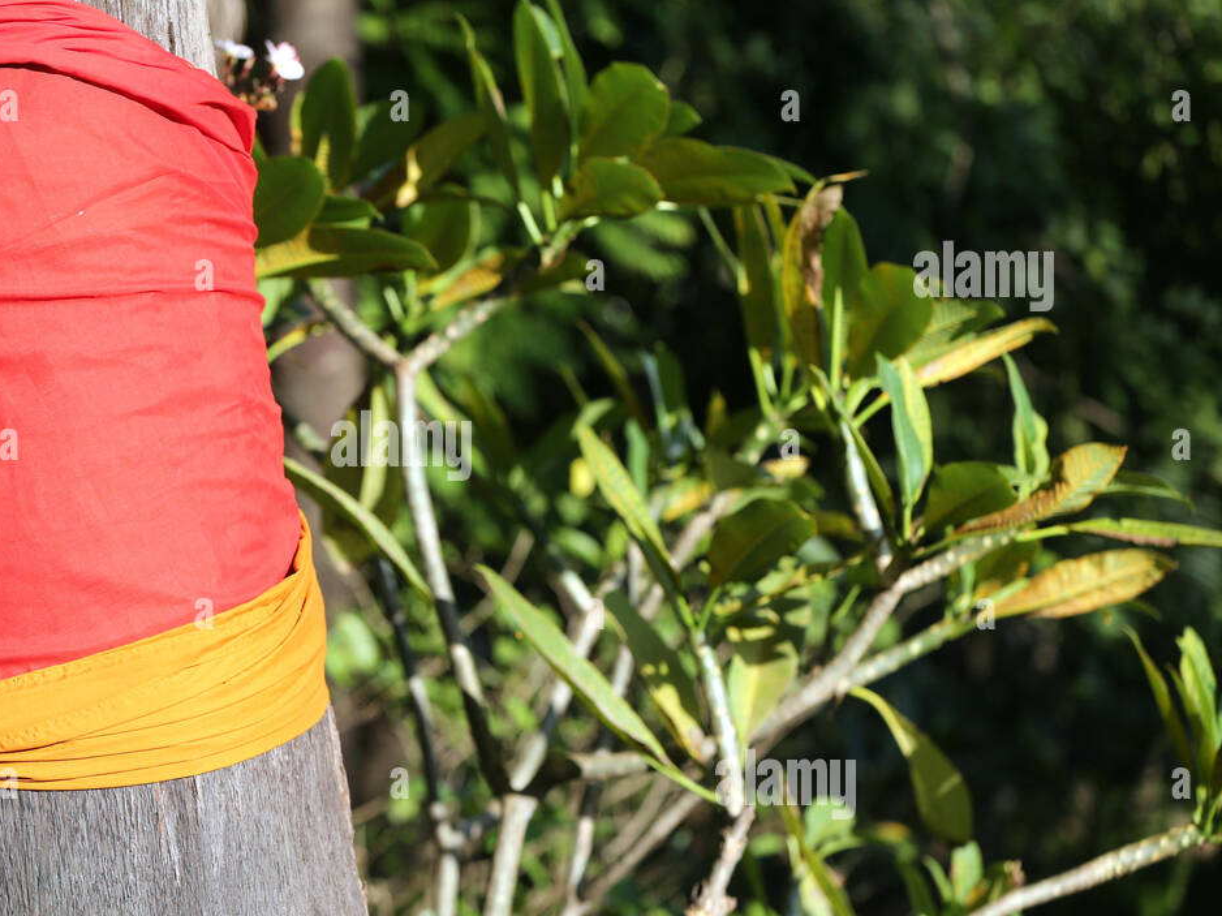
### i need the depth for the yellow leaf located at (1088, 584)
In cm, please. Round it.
It's about 110 centimeters away.

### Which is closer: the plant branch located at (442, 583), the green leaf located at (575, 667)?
Closer: the green leaf

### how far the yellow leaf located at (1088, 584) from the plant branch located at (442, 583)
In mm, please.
It comes to 443 millimeters.

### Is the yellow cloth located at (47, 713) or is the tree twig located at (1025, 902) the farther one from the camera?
I'd go with the tree twig.

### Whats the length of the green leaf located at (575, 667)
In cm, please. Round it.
Probably 18 centimeters.

